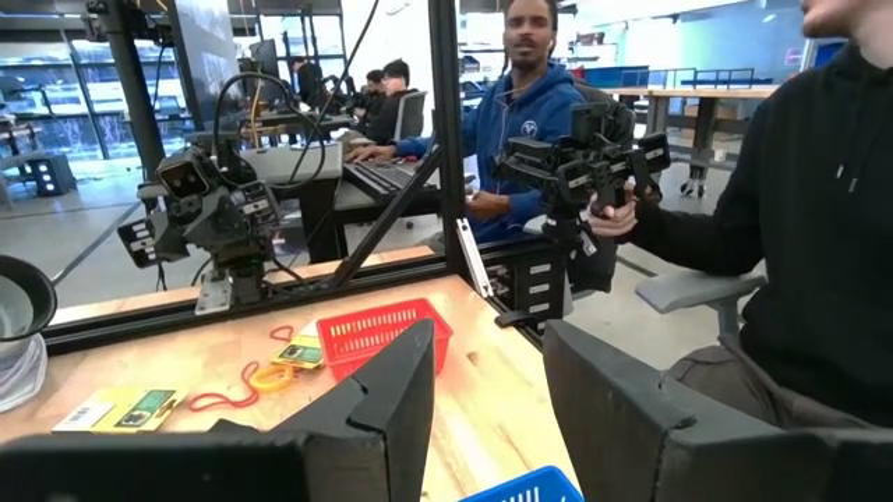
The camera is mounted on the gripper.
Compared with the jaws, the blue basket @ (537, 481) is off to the right.
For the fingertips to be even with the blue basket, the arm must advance sixteen centimetres.
